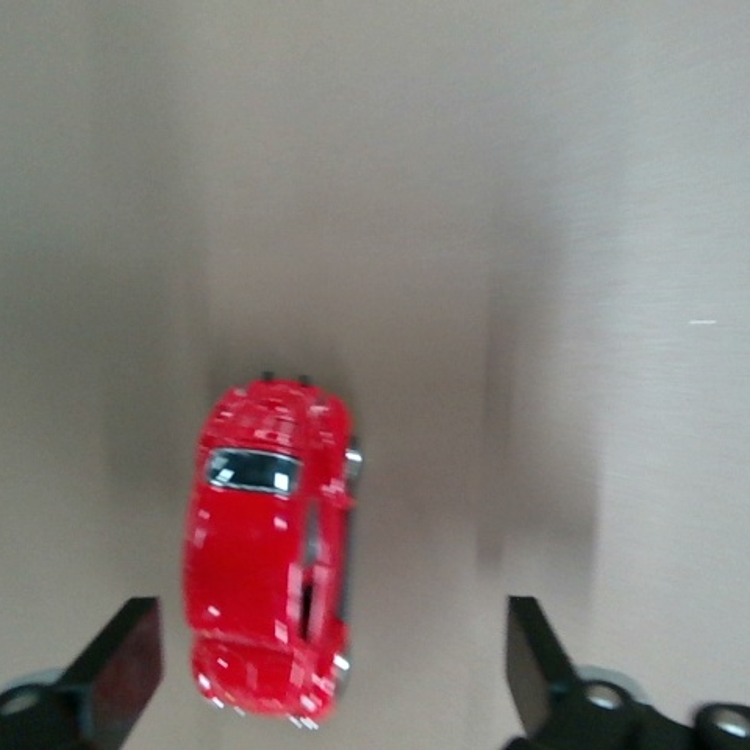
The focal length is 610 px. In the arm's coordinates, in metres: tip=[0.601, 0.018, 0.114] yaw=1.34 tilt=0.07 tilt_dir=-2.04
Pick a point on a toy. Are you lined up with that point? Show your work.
Toy: pixel (271, 549)
Where the gripper would land: (335, 606)
Offset right in the image: about -0.014 m
Offset up in the image: about 0.020 m
Image right, in the arm's axes = (cos(yaw), sin(yaw)) = (cos(1.34), sin(1.34)) = (0.229, 0.973)
Image up, in the arm's axes = (-sin(yaw), cos(yaw)) = (-0.973, 0.229)
Move = offset right * image right + offset up * image up = -0.014 * (0.229, 0.973) + 0.020 * (-0.973, 0.229) = (-0.023, -0.009) m
Goal = tip + move = (0.601, 0.018) + (-0.023, -0.009) = (0.578, 0.009) m
Length of the move = sqrt((-0.023)^2 + (-0.009)^2) = 0.025 m
Lined up (within 0.02 m)? 0.025 >= 0.02, so no
